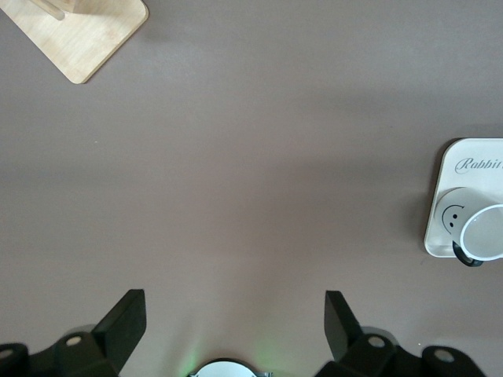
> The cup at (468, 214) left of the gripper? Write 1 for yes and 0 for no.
0
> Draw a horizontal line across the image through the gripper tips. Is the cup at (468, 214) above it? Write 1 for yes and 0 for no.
1
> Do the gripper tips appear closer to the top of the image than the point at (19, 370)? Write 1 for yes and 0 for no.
1
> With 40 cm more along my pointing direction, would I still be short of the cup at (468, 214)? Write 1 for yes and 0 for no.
0
